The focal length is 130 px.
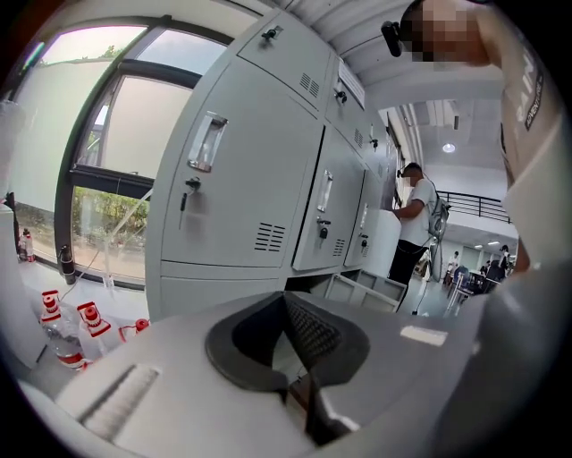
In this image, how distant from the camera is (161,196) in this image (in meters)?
0.165

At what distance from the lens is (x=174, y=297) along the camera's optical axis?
0.196 m

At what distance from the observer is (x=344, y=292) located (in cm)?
49.1

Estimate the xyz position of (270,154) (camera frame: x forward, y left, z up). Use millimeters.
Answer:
(259, 28, 152)

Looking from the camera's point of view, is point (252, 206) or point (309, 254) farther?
point (309, 254)

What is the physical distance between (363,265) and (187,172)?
82.8 centimetres

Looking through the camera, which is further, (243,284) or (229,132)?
(243,284)

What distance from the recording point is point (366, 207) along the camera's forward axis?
0.528 meters

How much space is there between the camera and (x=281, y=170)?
11.04 inches

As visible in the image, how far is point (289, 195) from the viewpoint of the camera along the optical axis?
0.305m

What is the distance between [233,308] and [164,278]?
0.215m

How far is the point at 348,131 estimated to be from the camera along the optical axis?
0.402m

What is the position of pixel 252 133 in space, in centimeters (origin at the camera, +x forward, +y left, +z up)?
(22.8, 6.1, 18.3)

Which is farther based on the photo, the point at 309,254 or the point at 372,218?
the point at 372,218

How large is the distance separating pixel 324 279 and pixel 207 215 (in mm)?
484

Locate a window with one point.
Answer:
(97, 134)

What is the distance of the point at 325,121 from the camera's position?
33.1 centimetres

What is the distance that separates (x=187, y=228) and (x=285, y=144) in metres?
0.261
